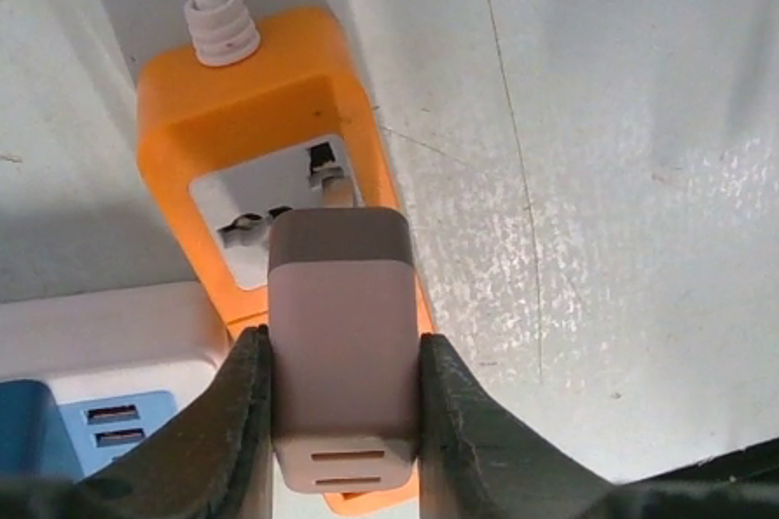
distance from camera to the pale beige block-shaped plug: 128 mm
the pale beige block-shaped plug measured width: 25 mm
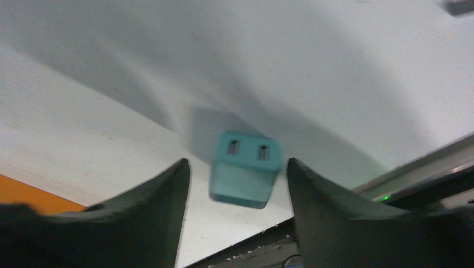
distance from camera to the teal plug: 136 mm
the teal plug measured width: 38 mm
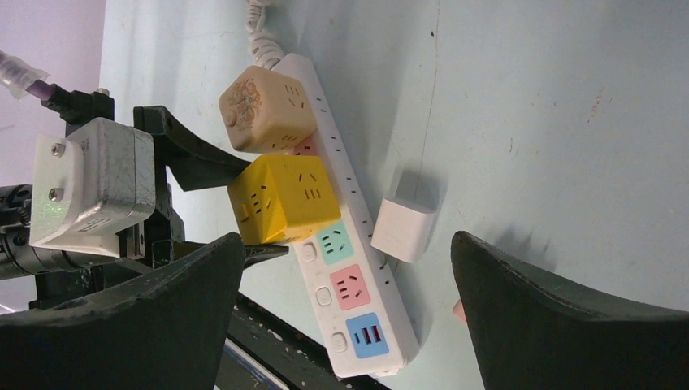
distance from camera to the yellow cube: 253 mm
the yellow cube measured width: 79 mm
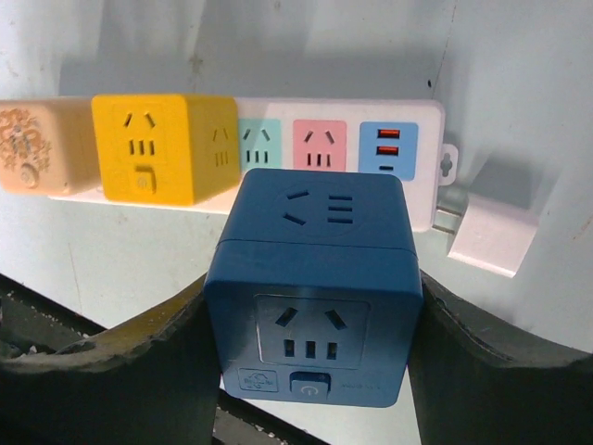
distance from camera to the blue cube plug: 100 mm
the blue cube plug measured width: 55 mm
